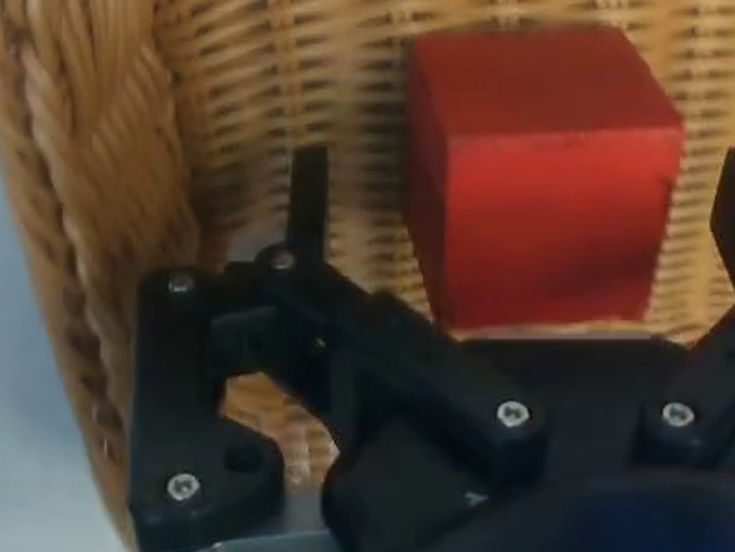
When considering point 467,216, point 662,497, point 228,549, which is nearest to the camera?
point 662,497

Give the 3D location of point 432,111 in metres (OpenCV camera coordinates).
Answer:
(0.013, -0.033, 0.228)

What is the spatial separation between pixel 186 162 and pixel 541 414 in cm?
16.0

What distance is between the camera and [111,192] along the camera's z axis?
23.3 cm

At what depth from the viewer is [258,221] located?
0.29 meters

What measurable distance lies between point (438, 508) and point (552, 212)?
104mm

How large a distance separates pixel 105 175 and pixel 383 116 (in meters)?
0.07

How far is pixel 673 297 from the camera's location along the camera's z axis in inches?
12.77

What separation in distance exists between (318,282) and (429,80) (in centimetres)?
7.8

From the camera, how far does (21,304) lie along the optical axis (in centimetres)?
30.5

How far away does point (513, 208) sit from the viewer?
8.74 inches

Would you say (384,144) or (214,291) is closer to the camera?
(214,291)

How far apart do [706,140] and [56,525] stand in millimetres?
231

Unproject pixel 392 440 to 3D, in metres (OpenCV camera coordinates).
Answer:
(0.003, 0.021, 0.143)

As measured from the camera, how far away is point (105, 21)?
22.0cm

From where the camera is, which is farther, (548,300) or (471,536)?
(548,300)

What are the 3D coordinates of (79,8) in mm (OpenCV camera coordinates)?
(-52, -48, 208)

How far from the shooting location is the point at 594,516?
11.6cm

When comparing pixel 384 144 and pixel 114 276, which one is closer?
pixel 114 276

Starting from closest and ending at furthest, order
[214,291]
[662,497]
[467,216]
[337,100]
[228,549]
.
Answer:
[662,497] < [228,549] < [214,291] < [467,216] < [337,100]

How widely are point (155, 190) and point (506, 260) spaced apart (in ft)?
0.27

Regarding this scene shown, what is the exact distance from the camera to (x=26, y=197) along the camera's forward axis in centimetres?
21.2

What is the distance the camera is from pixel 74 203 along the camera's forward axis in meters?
0.21
